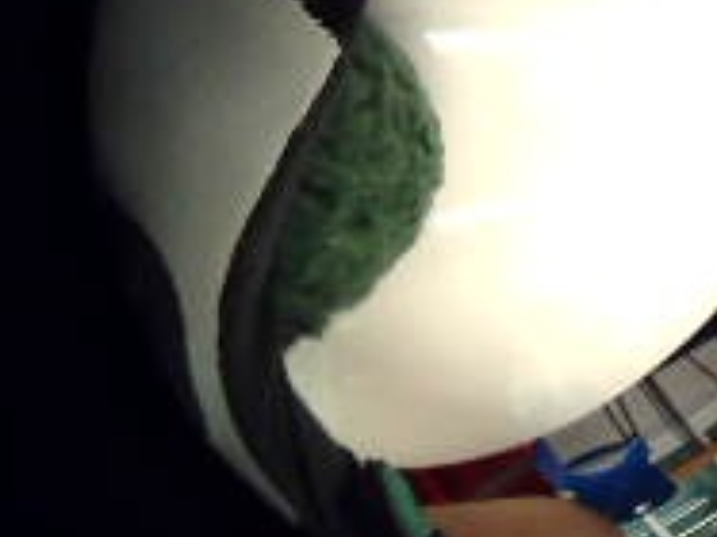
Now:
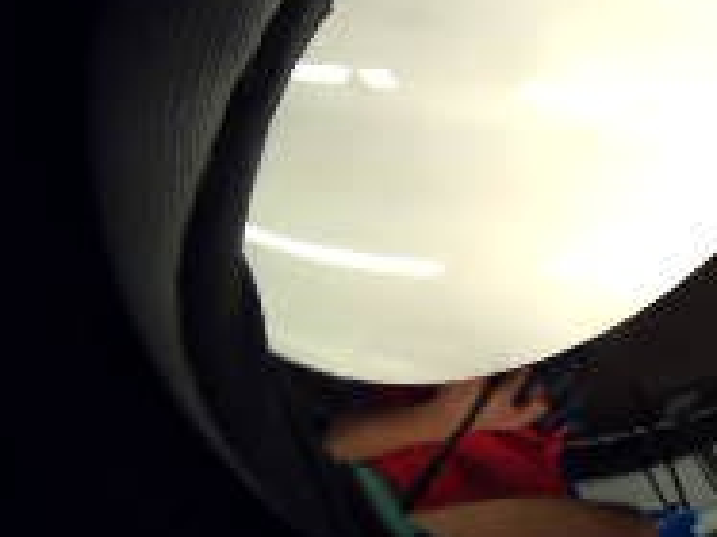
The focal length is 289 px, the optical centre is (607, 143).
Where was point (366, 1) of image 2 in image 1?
[351, 437]
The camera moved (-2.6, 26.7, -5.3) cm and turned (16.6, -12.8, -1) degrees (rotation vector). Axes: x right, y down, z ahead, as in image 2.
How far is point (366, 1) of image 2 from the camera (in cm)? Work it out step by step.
Same point in image 1: (351, 437)
Lens distortion: too large to triangulate
Depth by eye: about 10.6 cm
